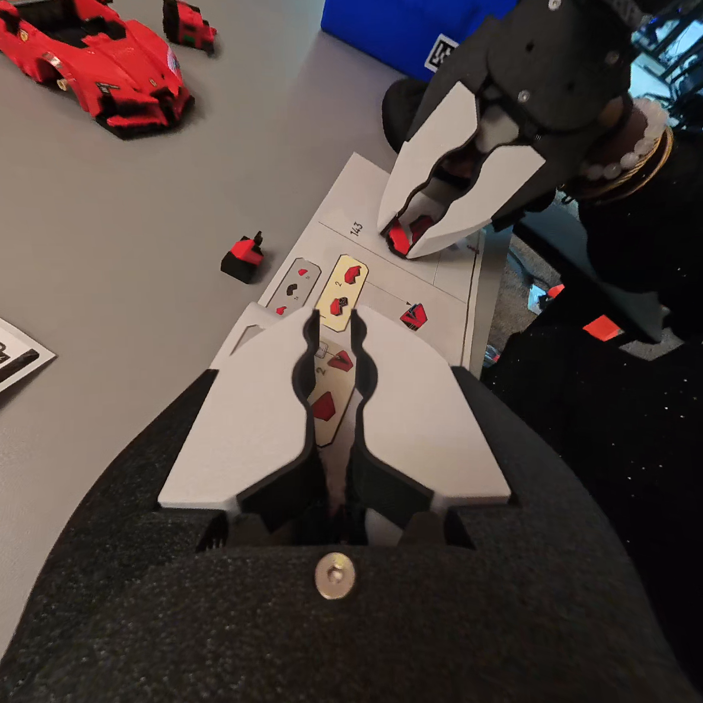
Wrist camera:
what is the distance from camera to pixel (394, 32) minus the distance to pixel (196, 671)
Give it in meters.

0.288

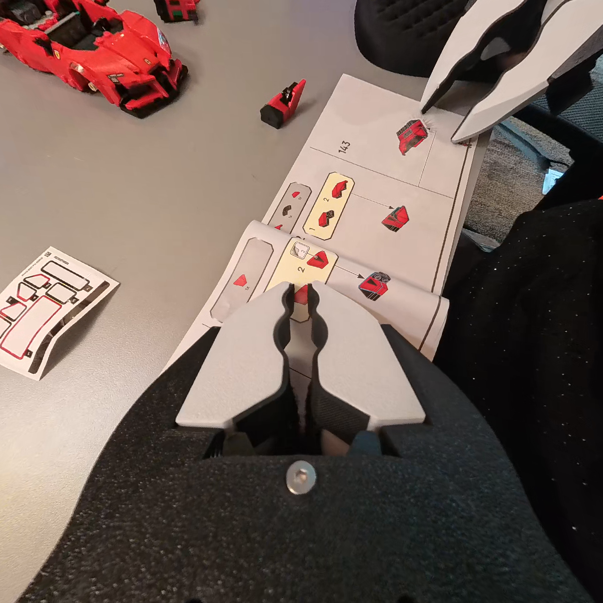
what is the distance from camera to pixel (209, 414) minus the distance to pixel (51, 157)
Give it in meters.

-0.113

